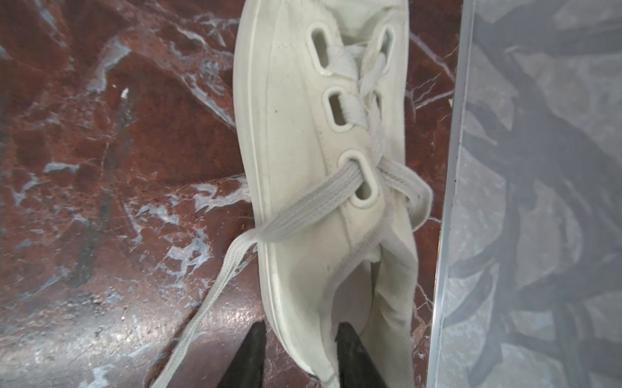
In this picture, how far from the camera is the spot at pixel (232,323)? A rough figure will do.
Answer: 17 centimeters
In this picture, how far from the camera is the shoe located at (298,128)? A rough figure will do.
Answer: 12 centimeters
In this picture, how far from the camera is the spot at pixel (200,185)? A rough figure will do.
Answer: 15 centimeters
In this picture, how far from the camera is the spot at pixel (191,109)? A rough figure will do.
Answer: 14 centimeters
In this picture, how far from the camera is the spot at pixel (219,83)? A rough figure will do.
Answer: 15 centimeters
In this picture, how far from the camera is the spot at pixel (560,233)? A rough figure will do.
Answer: 22 centimeters
